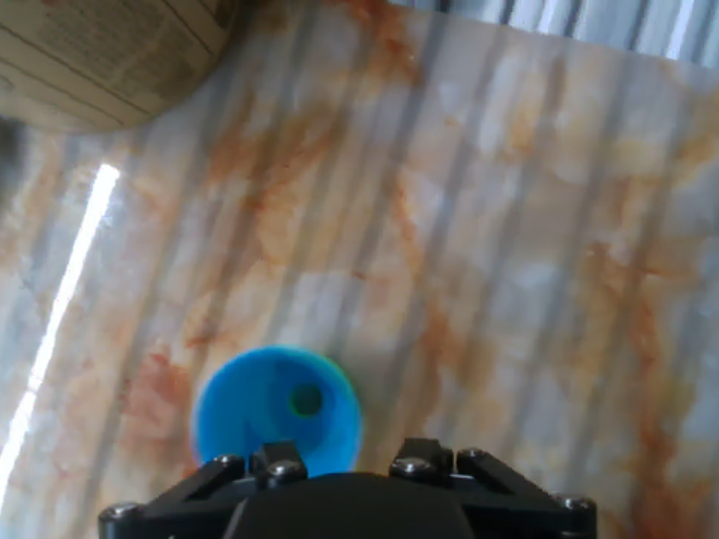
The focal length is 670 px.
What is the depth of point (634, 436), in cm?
40.2
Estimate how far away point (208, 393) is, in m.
0.33
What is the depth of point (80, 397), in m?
0.42
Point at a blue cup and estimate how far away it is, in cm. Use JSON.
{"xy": [277, 397], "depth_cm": 40.4}
